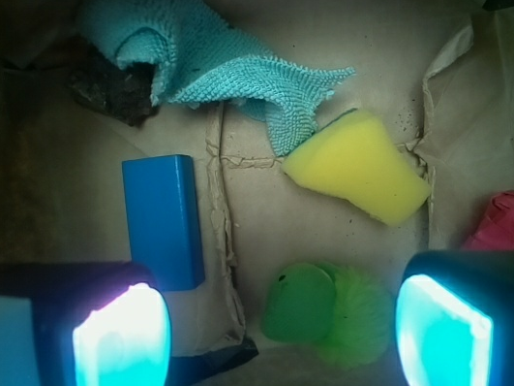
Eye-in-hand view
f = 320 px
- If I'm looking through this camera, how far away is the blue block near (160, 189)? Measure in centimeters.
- About 15.9 centimeters.
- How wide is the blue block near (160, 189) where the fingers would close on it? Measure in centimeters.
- About 3.5 centimeters.
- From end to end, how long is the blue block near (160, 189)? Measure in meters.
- About 0.066 meters.
